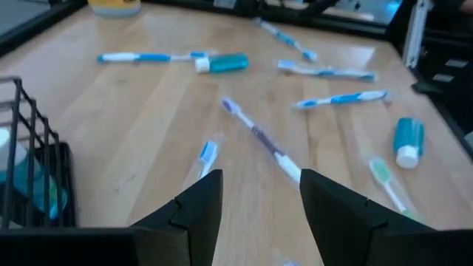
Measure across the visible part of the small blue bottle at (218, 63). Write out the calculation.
Physical size ≈ 9.5 cm
Endpoints: (195, 66), (249, 60)
Size in the image = sqrt((249 - 195)^2 + (66 - 60)^2) = 54 px
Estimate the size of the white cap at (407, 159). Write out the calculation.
Physical size ≈ 2.9 cm
Endpoints: (407, 145), (407, 168)
Size in the image = 168 - 145 = 23 px
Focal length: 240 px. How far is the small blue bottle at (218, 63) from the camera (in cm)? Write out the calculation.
Distance from the camera = focal length * physical size / size in the image = 240 * 9.5 / 54 = 42.2 cm
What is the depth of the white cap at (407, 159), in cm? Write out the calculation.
Distance from the camera = focal length * physical size / size in the image = 240 * 2.9 / 23 = 30.3 cm
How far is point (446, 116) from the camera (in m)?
0.396
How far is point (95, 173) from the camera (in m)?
0.259
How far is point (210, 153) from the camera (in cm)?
28.1
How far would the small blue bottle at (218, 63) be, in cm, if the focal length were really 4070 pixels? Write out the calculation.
Distance from the camera = focal length * physical size / size in the image = 4070 * 9.5 / 54 = 716.0 cm
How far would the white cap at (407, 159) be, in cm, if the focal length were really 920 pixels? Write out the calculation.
Distance from the camera = focal length * physical size / size in the image = 920 * 2.9 / 23 = 116.0 cm
